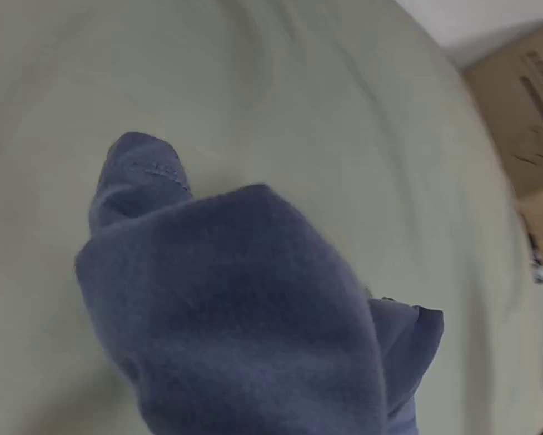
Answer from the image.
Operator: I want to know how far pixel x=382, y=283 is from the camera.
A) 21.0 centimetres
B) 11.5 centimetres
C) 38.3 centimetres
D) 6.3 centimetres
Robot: A
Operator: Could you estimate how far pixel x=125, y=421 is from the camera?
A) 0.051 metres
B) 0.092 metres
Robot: B
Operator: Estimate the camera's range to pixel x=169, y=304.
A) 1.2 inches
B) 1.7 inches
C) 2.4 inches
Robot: C
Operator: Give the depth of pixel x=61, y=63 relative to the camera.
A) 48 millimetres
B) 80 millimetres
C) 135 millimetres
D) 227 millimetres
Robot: C
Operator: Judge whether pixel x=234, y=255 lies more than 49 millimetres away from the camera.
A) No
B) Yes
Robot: B
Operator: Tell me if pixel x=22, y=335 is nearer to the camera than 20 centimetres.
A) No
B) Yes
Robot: B
